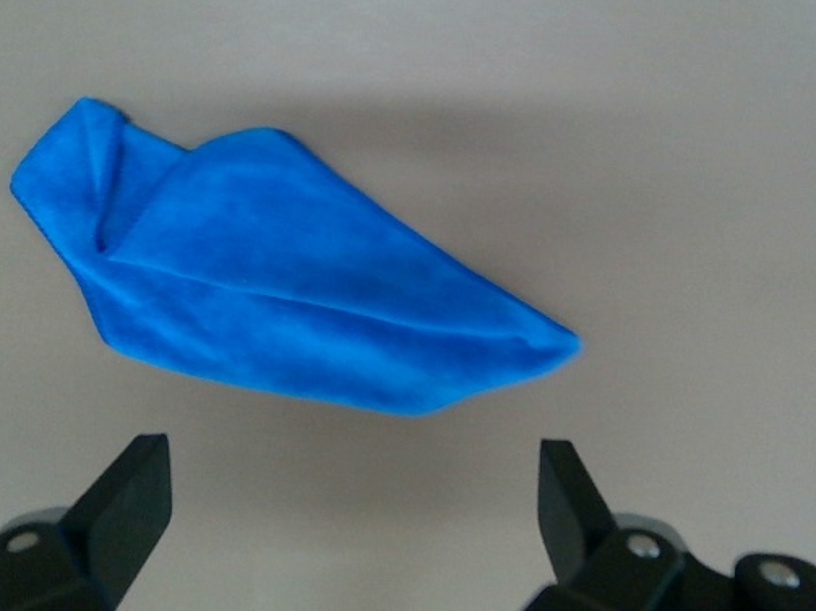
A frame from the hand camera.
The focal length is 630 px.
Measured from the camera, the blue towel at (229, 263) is 39.0 cm away.
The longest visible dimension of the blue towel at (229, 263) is 32.6 cm.
